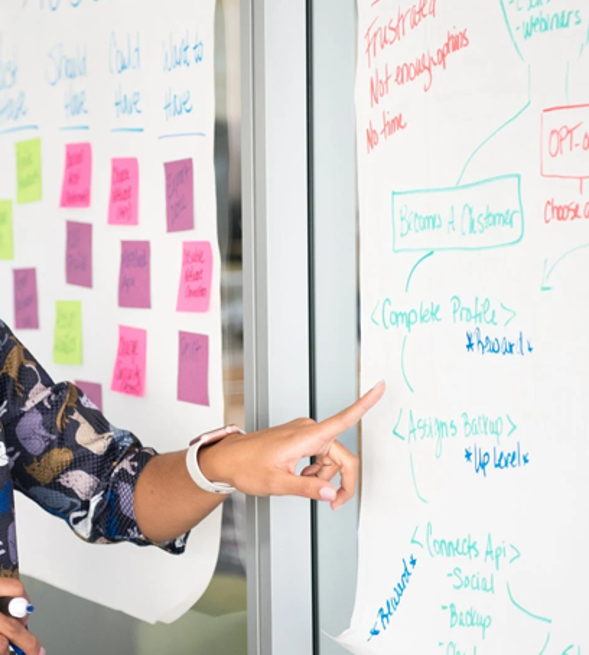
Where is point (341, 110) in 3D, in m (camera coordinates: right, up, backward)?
(0.06, 0.27, -1.47)

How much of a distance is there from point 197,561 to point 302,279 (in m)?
0.43

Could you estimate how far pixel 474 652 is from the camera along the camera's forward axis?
1426 millimetres

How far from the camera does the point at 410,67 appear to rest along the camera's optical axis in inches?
55.7

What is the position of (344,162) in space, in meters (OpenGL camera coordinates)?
(0.06, 0.20, -1.48)

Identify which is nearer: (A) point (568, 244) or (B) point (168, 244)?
(A) point (568, 244)

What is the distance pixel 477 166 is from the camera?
137 centimetres

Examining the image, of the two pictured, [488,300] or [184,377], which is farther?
[184,377]

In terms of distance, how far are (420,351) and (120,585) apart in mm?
635

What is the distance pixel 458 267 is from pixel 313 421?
258mm

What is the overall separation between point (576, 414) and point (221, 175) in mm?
551

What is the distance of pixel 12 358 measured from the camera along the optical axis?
4.75 ft

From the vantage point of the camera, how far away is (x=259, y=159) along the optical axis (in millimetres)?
1510

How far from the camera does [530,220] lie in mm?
1328

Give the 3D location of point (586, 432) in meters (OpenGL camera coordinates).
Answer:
(0.32, -0.11, -1.32)

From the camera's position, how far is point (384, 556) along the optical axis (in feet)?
4.91

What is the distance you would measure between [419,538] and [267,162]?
497 millimetres

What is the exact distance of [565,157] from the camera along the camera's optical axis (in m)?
1.31

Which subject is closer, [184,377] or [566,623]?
[566,623]

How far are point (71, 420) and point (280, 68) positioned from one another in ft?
1.63

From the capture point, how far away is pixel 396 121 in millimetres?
1433
